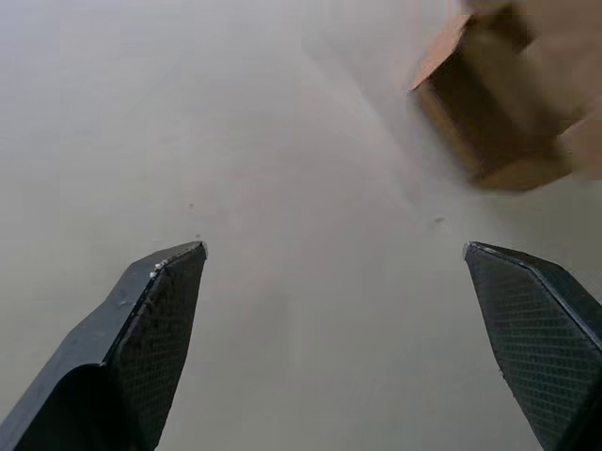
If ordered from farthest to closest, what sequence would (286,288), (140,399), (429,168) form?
(429,168)
(286,288)
(140,399)

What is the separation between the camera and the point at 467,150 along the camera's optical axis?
0.183 meters

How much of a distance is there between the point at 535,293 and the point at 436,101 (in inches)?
5.59

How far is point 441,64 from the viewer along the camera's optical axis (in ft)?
0.604

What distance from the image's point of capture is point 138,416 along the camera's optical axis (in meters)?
0.062

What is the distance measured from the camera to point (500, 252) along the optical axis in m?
0.085

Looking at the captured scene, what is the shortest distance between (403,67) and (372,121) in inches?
1.74

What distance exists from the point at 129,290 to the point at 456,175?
0.513 feet

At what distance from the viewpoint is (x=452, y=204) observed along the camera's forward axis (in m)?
0.168

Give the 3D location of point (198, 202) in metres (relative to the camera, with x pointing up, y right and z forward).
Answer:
(0.007, -0.035, 0.129)

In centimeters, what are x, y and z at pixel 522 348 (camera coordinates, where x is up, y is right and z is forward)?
(-2.6, 4.5, 7.4)

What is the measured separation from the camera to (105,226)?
116 mm

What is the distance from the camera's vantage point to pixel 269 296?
12.0cm

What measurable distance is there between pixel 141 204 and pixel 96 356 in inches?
2.97

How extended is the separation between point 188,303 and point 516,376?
0.073m

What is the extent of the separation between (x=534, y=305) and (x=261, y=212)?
90 millimetres

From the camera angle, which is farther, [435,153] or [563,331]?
[435,153]

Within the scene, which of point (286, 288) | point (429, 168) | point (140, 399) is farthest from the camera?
point (429, 168)

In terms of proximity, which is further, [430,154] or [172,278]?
[430,154]

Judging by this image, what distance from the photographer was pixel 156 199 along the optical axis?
0.124m

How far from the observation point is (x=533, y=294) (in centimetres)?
7.1

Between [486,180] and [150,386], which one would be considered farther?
[486,180]

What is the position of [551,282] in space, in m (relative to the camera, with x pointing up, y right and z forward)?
(-0.012, 0.048, 0.070)
